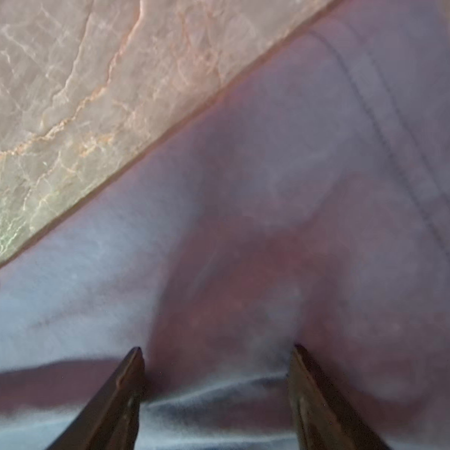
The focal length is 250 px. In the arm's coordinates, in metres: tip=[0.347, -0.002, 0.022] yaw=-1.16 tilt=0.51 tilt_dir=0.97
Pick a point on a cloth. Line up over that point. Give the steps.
Cloth: pixel (411, 241)
Spot straight below the gripper: (213, 356)
Offset right in the picture ≈ 0.067 m
Offset up in the picture ≈ 0.044 m
Picture right, in the arm's axes = (cos(yaw), sin(yaw)) = (cos(-1.16), sin(-1.16)) = (0.399, -0.917)
Picture up, in the arm's axes = (-sin(yaw), cos(yaw)) = (0.917, 0.399)
Move = offset right * picture right + offset up * picture up = 0.067 * (0.399, -0.917) + 0.044 * (0.917, 0.399) = (0.067, -0.044) m
Goal = tip + move = (0.347, -0.002) + (0.067, -0.044) = (0.414, -0.046) m
Length of the move = sqrt(0.067^2 + (-0.044)^2) = 0.080 m
Lined up to begin with (within 0.02 m)? 0.080 >= 0.02, so no
